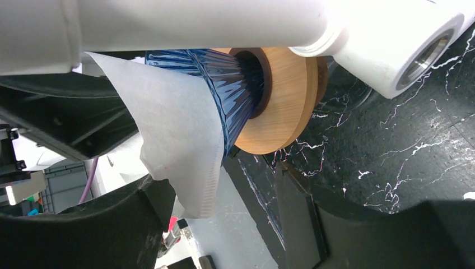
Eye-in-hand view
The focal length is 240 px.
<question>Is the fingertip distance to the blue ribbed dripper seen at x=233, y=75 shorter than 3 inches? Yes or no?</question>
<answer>yes</answer>
